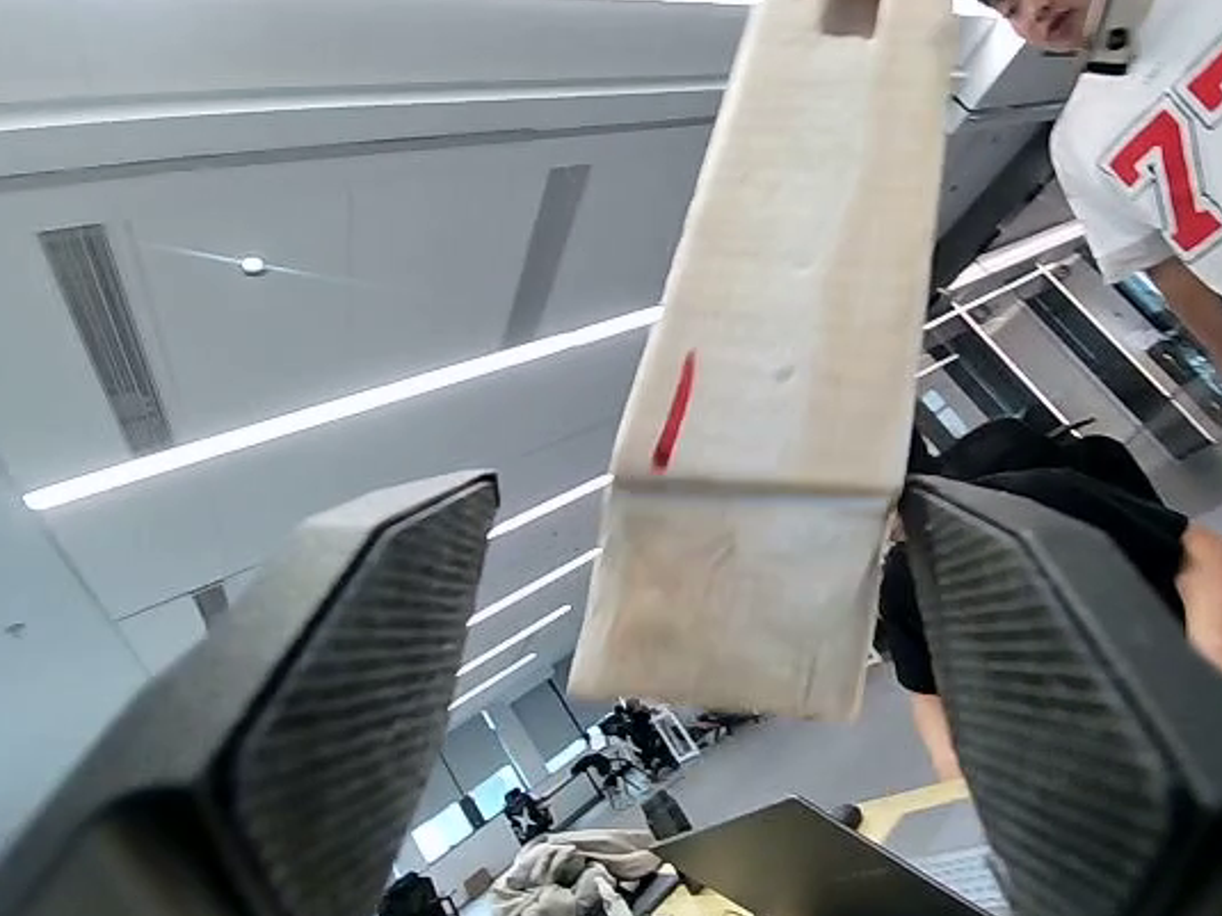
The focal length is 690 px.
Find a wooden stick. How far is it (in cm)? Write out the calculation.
Position in the image: (761, 444)
Edge pixels: (670, 282), (919, 330)
Size in pixels = sqrt((919 - 670)^2 + (330 - 282)^2) = 254 px
Physical size ≈ 3.9 cm
Distance from the camera = focal length * physical size / size in pixels = 690 * 3.9 / 254 = 10.6 cm
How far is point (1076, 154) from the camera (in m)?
0.965
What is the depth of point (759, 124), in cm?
12.3
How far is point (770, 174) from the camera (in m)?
0.120
